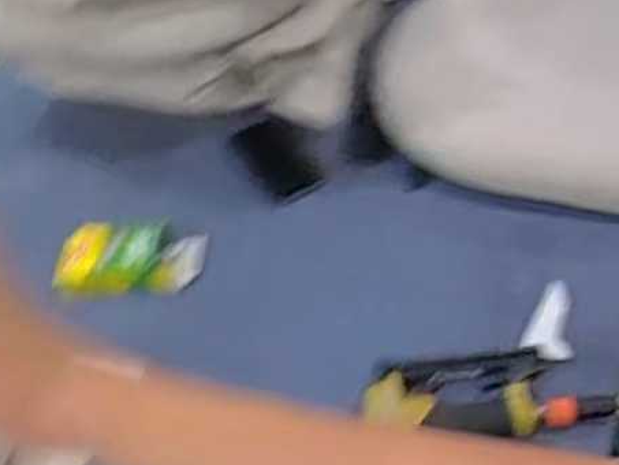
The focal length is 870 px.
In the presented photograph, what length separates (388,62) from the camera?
1.200m

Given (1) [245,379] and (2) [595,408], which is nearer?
(2) [595,408]

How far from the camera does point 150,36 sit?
1176mm

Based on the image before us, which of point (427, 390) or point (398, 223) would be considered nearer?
point (427, 390)

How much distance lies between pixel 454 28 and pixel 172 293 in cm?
52.4

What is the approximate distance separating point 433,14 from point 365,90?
0.447 feet

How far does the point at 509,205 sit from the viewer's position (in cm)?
104.8

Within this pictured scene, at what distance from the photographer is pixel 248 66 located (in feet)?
3.796

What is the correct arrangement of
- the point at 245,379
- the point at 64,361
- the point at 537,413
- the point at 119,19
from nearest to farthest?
the point at 64,361, the point at 537,413, the point at 245,379, the point at 119,19

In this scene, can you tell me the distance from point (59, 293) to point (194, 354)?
16.9 centimetres

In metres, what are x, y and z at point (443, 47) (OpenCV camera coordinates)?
(0.185, -0.254, 1.207)

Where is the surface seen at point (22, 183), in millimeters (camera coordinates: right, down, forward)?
(-386, -63, 1253)

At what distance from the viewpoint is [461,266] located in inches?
40.20

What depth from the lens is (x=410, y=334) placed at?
1.039 metres

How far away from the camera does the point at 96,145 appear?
1.328 meters

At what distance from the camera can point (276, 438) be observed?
0.342m

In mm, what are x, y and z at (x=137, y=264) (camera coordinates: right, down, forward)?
(-201, 40, 1061)

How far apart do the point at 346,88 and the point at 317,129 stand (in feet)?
0.227

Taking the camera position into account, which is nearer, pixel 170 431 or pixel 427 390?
pixel 170 431

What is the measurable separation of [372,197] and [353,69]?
0.682 feet

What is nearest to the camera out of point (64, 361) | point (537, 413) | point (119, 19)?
point (64, 361)

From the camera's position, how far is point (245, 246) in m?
1.099

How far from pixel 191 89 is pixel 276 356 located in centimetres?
40.1
